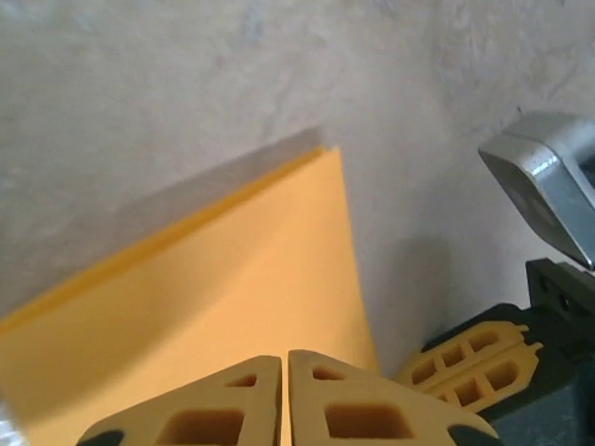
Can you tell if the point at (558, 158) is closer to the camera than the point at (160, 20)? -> No.
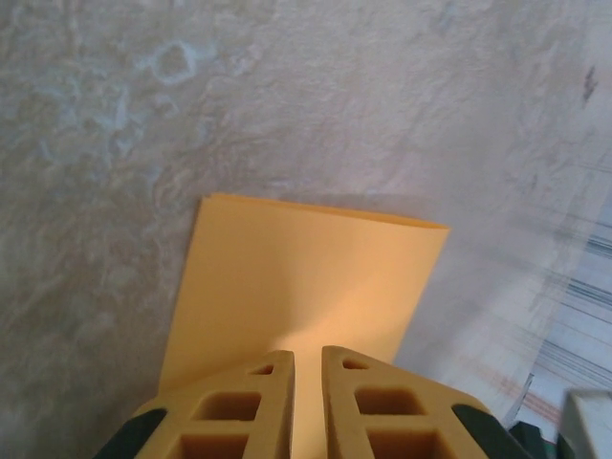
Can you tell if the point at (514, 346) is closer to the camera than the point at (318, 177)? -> No.
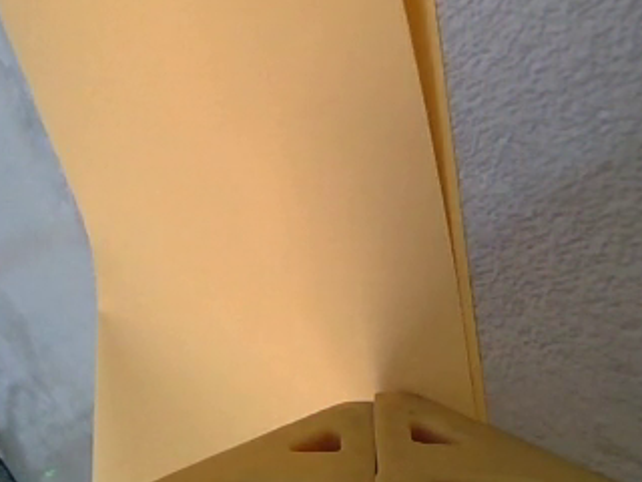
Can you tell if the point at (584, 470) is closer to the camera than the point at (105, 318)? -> Yes.
